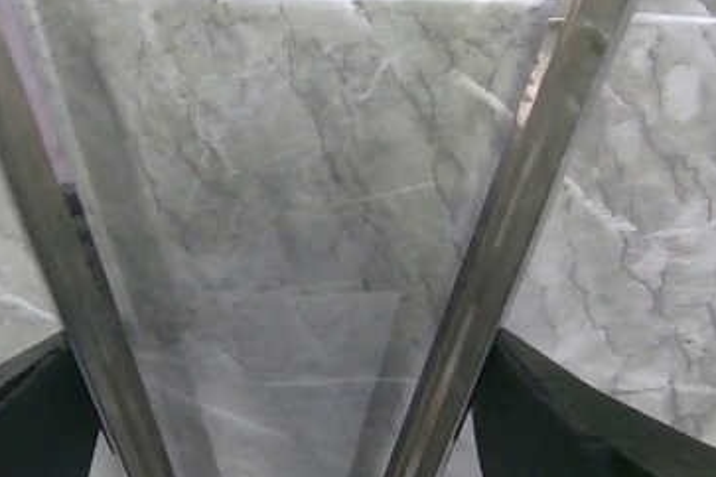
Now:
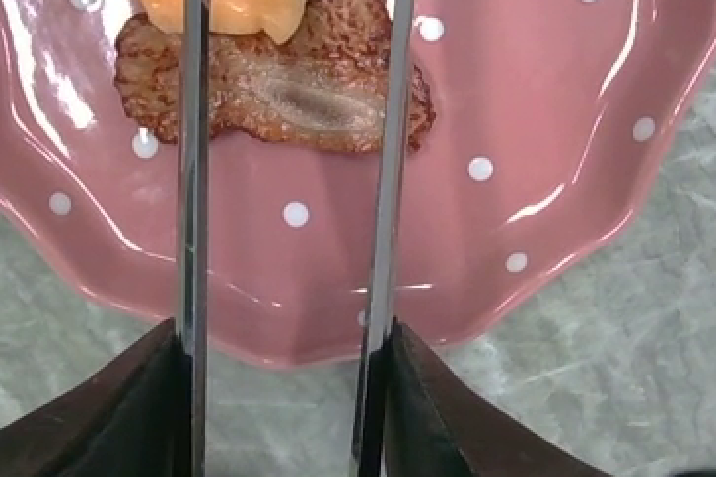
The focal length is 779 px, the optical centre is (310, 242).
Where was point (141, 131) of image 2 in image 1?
out of view
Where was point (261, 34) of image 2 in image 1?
out of view
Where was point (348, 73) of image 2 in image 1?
out of view
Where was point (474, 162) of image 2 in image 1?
out of view
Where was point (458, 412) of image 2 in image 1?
on the gripper
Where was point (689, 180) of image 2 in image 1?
out of view
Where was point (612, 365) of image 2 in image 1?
out of view
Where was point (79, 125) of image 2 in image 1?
out of view
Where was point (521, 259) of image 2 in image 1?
out of view
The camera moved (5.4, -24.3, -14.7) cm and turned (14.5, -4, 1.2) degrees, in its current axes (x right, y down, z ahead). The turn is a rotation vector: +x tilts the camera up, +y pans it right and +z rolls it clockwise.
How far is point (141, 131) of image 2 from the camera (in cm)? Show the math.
Match in image 1: out of view, so can't triangulate
Depth by eye ≈ 20.5 cm
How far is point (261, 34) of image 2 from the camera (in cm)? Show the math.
Match in image 1: out of view, so can't triangulate
Depth by eye ≈ 19.0 cm
